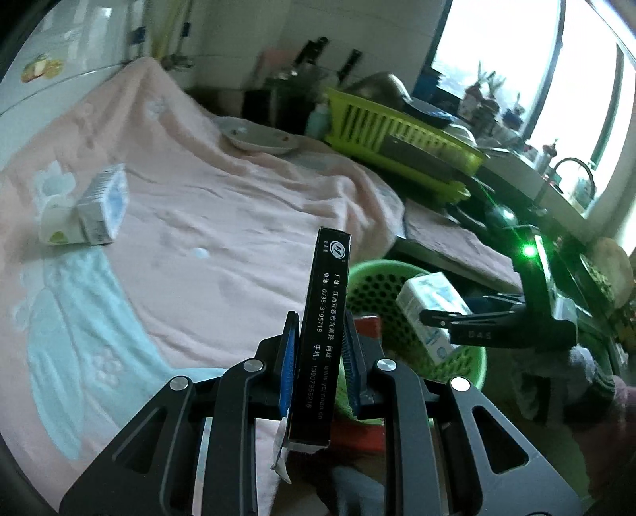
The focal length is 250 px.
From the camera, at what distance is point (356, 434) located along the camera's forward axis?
39.1cm

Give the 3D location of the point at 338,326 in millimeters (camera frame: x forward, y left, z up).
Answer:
(112, -9, -33)

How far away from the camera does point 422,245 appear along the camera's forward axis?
408 millimetres

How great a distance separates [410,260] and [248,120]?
1.719 feet

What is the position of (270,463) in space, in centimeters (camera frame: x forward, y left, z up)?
(13.9, 3.9, -16.4)

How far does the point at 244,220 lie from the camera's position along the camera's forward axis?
12.82 inches

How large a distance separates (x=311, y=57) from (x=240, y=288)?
80.4 centimetres

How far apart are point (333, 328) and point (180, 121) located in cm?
48.1

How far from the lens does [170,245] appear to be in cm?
26.0

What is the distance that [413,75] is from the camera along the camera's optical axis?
23.89 inches

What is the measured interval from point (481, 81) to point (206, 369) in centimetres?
109.2

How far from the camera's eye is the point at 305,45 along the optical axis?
1.960 feet

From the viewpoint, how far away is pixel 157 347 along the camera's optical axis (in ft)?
0.574

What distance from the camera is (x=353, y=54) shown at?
59.5 cm

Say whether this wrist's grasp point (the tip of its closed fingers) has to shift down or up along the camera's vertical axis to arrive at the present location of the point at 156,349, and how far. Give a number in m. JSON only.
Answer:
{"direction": "down", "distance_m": 0.050}

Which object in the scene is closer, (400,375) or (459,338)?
(400,375)

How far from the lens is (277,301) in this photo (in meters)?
0.248

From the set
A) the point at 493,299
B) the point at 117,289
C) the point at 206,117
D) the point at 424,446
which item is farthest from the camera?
the point at 206,117

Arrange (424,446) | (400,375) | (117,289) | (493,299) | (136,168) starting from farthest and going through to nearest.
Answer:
(136,168), (493,299), (117,289), (400,375), (424,446)

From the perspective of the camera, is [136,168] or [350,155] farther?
[350,155]

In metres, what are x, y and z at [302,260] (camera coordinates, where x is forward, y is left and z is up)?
(0.299, 0.021, -0.005)

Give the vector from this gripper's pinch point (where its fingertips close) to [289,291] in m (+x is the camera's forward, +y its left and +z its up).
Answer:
(0.131, 0.033, -0.003)

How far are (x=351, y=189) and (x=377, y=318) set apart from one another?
0.765 ft

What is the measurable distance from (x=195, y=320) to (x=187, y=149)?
1.128 ft

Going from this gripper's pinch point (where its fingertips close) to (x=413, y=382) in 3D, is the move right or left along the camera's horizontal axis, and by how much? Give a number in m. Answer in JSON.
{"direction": "right", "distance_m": 0.031}

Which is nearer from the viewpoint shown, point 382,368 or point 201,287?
point 382,368

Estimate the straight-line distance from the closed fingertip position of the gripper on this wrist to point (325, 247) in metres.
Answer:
0.040
